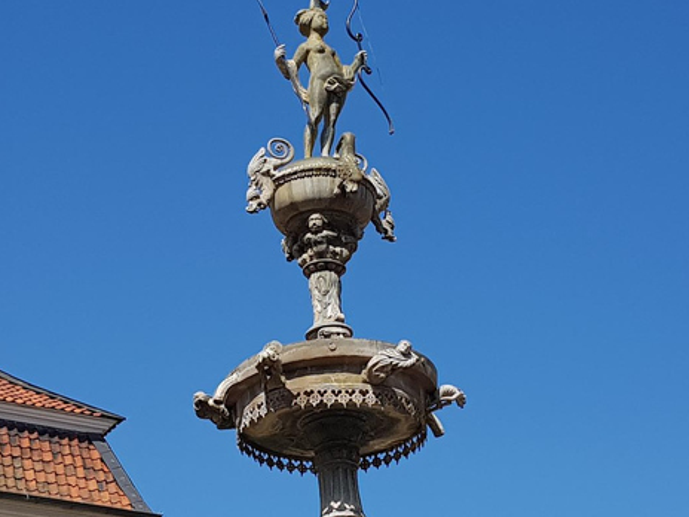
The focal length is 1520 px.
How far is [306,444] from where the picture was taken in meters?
12.7

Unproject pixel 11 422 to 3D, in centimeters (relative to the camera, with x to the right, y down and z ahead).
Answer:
(-686, 338, 3089)

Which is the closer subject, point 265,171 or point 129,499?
point 265,171

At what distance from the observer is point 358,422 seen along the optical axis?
40.9 feet

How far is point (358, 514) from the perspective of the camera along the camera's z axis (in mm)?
12319

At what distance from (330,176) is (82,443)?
19706mm

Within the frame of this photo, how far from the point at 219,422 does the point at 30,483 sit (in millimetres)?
18224

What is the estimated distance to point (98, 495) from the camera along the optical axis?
100ft

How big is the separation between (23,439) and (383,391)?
20.1m

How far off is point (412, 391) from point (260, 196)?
2.30 meters

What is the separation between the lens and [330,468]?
499 inches

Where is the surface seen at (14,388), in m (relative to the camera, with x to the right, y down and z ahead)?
(-7.09, 2.79, 32.24)

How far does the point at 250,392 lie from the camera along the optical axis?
12.3 metres

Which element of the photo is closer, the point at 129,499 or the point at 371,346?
the point at 371,346

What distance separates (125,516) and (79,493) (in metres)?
1.04

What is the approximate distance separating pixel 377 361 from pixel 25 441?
20.2m

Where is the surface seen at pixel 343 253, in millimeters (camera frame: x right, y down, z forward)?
(-7, -45, 13296)

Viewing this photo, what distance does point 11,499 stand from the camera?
29.3 meters

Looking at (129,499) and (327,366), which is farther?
(129,499)

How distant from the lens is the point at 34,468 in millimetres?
30300

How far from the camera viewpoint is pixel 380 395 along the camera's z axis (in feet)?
39.6
